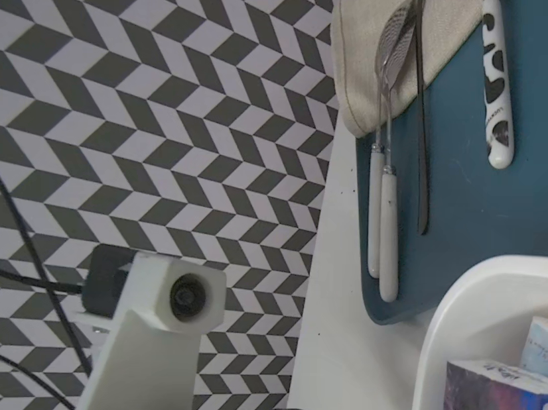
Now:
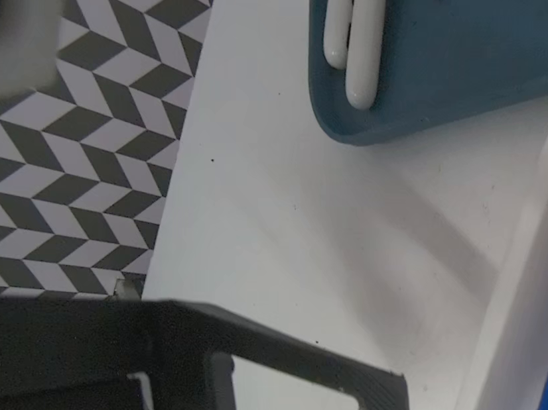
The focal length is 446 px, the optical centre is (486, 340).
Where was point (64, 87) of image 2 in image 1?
[236, 300]
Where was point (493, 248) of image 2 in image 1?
hidden
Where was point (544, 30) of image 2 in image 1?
[470, 255]
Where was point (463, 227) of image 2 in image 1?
hidden
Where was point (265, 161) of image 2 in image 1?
[346, 331]
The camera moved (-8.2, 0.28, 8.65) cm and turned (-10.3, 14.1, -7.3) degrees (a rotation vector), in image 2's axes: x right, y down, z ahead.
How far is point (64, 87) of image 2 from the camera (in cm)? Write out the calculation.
Same point in image 1: (236, 300)
Lens distortion: small, but non-square pixels can throw off triangulation
Estimated depth ≈ 33.6 cm
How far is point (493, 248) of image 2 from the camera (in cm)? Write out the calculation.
Same point in image 1: hidden, so can't triangulate
Estimated depth ≈ 17.2 cm
